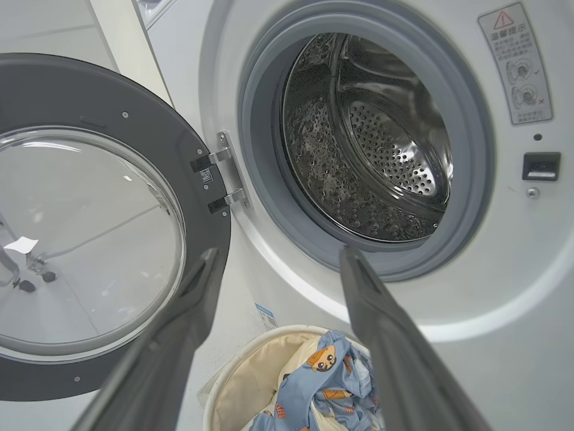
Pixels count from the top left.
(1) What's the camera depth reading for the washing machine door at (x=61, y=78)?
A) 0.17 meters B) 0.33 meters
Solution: B
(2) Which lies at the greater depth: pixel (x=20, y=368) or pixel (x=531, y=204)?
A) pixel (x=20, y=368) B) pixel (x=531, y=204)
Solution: A
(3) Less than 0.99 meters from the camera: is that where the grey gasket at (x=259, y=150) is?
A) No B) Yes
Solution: B
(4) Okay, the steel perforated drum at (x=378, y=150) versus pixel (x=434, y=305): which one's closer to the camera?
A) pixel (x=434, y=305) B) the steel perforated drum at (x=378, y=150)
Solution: A
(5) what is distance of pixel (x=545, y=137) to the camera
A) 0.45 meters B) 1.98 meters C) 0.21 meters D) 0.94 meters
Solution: C
